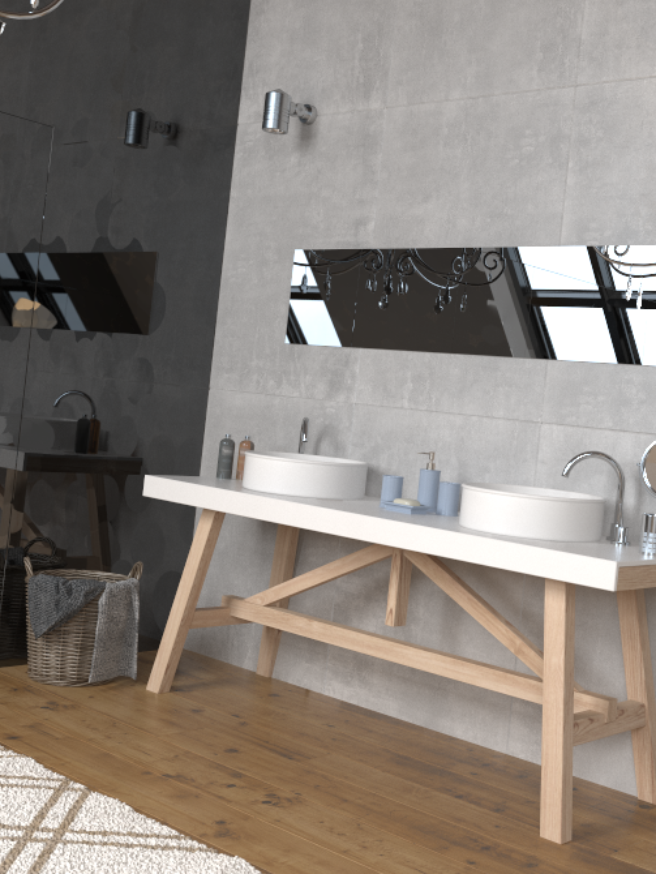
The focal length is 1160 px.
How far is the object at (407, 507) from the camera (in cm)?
378.3
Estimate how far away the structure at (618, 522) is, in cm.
352.6
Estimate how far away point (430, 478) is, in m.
3.874
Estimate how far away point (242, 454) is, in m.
4.410
